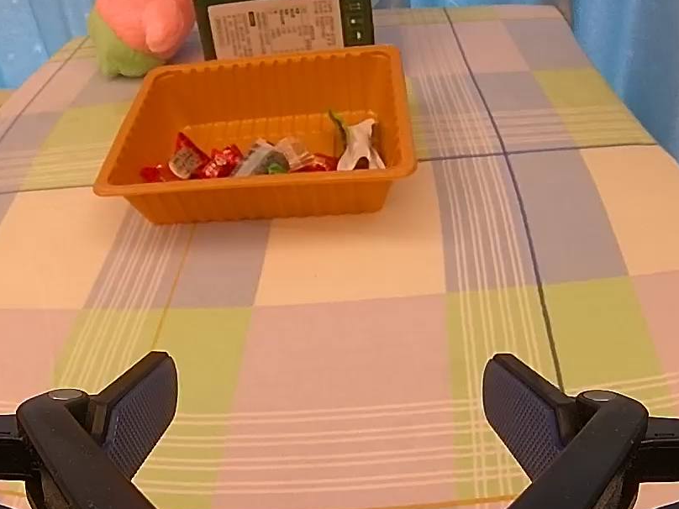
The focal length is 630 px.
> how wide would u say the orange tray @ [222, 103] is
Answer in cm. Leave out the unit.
27.4
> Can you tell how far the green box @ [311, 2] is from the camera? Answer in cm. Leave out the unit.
68.9
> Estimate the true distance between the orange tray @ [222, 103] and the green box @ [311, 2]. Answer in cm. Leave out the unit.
15.6
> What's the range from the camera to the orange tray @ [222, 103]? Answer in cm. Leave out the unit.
67.1
